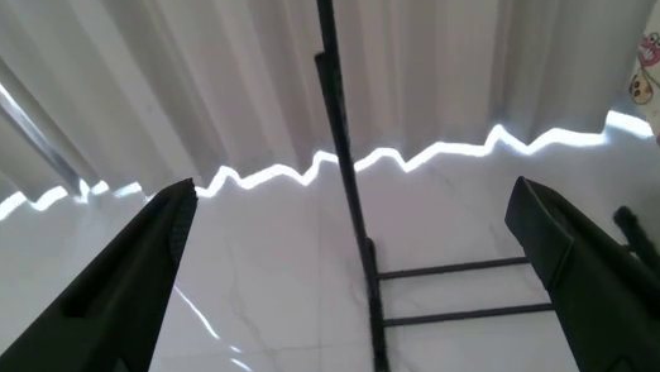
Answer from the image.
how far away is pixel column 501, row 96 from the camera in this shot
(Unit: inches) Depth: 52 inches.
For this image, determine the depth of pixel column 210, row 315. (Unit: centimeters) About 113 centimeters from the camera.
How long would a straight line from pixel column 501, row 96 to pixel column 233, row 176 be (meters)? It comes to 0.94 meters.
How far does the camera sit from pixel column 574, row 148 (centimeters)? 133 centimeters, roughly.
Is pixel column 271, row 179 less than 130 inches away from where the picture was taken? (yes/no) Yes
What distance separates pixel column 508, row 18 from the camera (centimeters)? Approximately 113 centimeters.
